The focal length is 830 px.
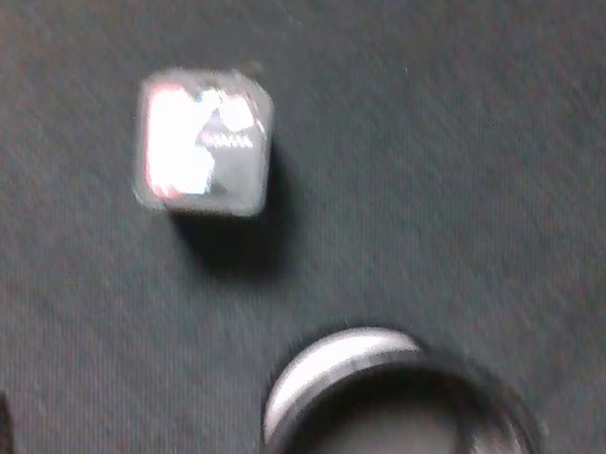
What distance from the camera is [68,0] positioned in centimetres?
33.3

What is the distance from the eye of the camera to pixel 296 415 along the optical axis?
0.25 metres

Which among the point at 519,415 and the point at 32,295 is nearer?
the point at 519,415

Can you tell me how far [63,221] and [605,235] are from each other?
0.22 m

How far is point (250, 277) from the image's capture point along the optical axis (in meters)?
0.34

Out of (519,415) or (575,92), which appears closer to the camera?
(519,415)

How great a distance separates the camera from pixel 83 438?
335 mm

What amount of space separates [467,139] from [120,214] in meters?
0.14

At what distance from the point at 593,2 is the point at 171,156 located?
195mm

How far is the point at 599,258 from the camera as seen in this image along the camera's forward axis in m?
0.35

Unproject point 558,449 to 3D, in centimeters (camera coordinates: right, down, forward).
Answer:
(10.6, 9.2, 34.7)

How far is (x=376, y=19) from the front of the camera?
33.9 cm

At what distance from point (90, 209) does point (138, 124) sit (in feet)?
0.13

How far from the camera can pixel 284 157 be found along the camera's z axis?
33.9 cm

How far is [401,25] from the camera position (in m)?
0.34

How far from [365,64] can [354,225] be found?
0.216 feet

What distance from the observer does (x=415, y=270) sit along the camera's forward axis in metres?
0.34

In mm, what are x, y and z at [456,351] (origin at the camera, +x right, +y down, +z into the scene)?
(63, 51, 344)

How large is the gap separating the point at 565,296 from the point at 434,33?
0.12 m

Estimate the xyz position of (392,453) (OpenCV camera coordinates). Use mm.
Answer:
(35, 90, 330)
